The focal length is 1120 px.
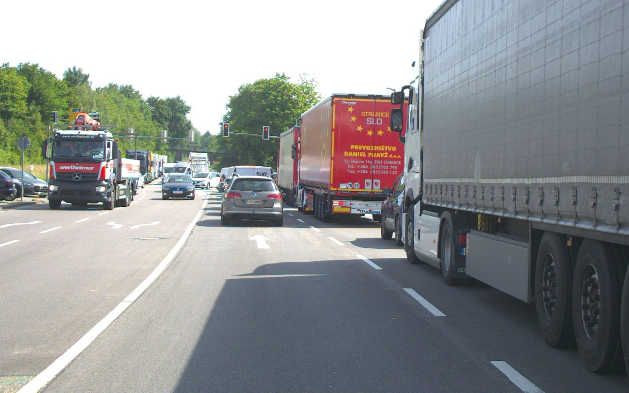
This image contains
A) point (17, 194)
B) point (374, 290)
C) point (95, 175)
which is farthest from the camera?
point (17, 194)

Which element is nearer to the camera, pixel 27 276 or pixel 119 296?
pixel 119 296

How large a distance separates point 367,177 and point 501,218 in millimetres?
21701

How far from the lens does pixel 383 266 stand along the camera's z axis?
18.9m

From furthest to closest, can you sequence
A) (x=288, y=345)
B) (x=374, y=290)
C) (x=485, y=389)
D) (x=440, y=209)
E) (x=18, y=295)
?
(x=440, y=209) > (x=374, y=290) > (x=18, y=295) > (x=288, y=345) > (x=485, y=389)

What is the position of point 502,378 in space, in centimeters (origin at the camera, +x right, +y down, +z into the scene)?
(144, 140, 850)

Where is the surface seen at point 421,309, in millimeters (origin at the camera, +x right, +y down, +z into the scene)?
(1261, 1350, 13017)

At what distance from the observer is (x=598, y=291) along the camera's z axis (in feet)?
28.5

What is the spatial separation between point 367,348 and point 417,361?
82cm

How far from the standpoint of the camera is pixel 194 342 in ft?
33.7

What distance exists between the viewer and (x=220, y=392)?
7.86 m

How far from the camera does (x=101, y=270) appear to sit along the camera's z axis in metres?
17.7

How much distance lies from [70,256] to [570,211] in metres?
13.0

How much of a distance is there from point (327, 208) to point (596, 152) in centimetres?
2984

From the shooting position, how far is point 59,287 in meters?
15.1

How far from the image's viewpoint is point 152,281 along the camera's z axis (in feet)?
51.9

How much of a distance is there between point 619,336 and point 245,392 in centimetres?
273

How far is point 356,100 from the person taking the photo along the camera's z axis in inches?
1325

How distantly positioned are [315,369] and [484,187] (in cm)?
486

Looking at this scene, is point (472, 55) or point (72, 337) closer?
point (72, 337)

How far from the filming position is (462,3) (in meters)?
15.0

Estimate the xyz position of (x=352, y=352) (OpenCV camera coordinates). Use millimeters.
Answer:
(347, 1371, 9647)

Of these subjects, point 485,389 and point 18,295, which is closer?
point 485,389
